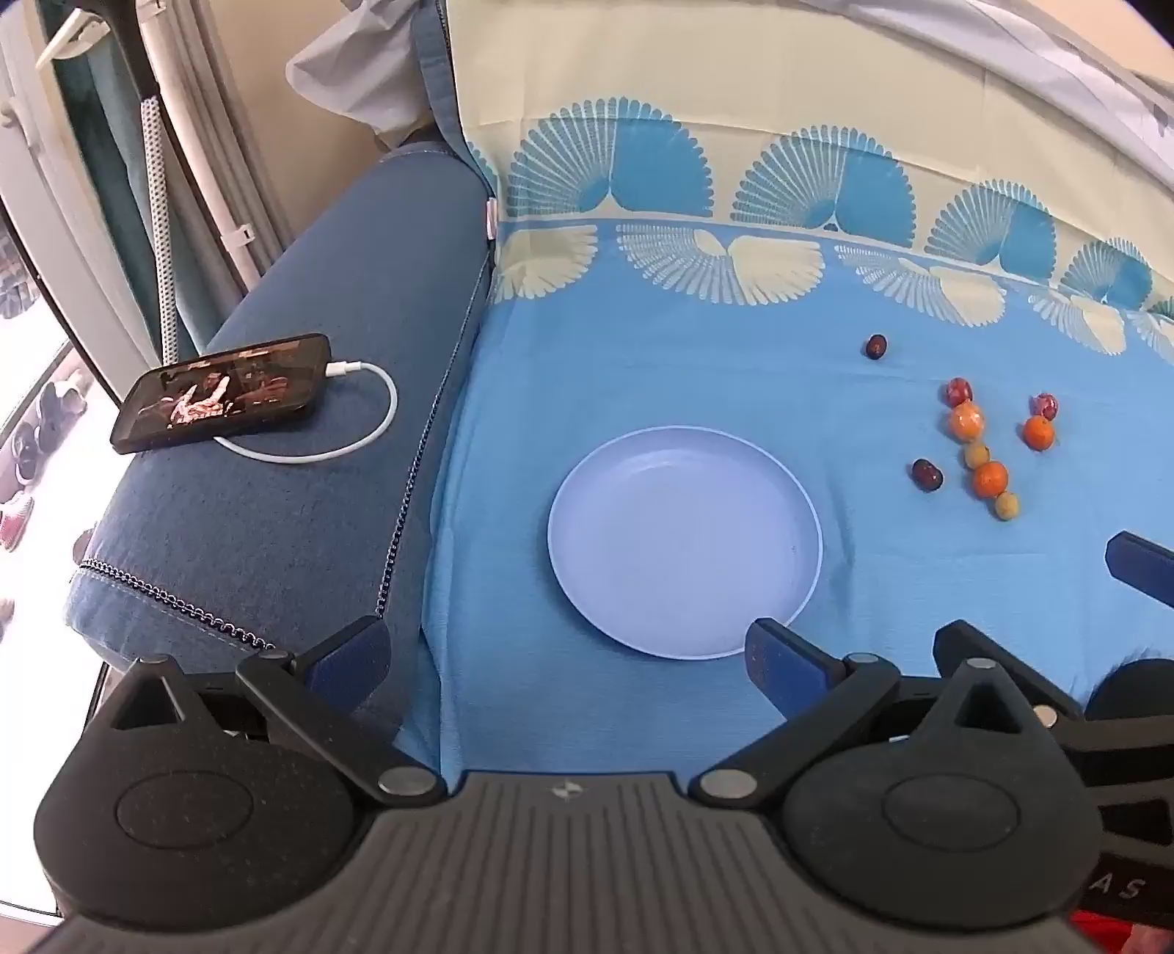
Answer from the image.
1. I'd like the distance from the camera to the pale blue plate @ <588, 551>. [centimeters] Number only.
39.0
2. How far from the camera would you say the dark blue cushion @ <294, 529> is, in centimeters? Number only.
27.5
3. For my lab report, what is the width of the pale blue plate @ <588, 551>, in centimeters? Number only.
19.9
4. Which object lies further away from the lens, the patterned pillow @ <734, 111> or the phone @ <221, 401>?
patterned pillow
